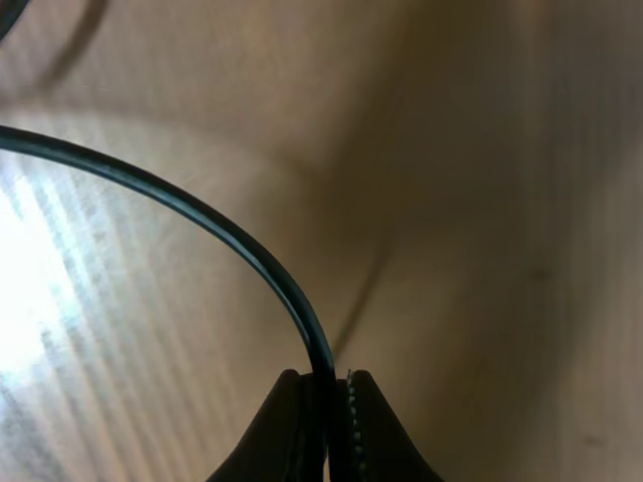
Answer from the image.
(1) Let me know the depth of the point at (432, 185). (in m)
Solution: roughly 0.160 m
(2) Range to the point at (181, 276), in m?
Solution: roughly 0.142 m
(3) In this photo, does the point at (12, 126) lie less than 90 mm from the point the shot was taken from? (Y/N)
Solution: N
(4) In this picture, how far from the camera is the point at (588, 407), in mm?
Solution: roughly 211 mm
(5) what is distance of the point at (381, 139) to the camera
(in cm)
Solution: roughly 15.0 cm
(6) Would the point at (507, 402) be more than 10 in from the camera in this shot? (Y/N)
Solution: N
